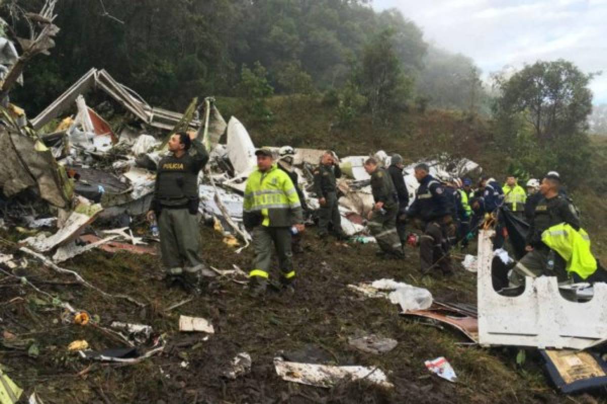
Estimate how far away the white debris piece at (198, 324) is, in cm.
368.2
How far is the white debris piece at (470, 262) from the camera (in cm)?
747.7
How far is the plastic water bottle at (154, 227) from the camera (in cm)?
652.7
